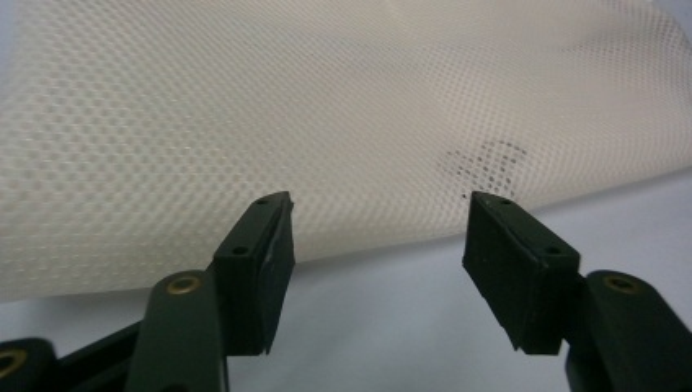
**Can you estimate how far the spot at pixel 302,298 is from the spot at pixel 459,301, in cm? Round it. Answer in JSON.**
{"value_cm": 7}

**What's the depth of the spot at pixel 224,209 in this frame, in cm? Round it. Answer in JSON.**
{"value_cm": 13}

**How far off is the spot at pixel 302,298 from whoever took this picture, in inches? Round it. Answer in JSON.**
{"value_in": 6}

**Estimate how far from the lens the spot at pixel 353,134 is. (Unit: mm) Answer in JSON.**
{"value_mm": 187}

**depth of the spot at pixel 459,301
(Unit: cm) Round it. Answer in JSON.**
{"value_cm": 16}

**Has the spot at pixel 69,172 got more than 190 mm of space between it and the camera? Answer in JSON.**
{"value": false}

